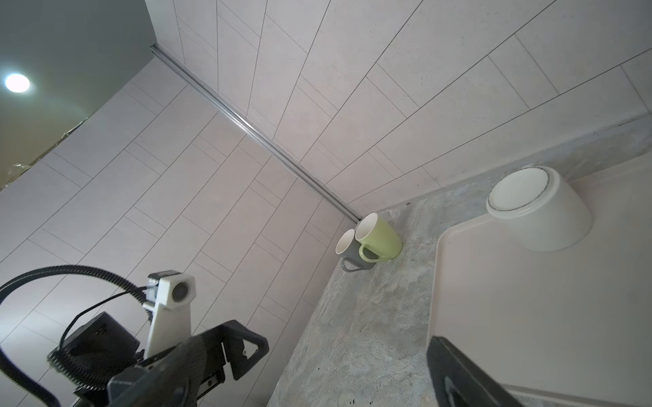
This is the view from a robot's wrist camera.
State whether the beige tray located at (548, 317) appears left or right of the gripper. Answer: Right
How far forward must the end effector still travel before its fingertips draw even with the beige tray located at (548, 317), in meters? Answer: About 0.136 m
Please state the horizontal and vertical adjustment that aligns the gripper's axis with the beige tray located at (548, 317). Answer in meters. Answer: 0.282 m right / 0.138 m down
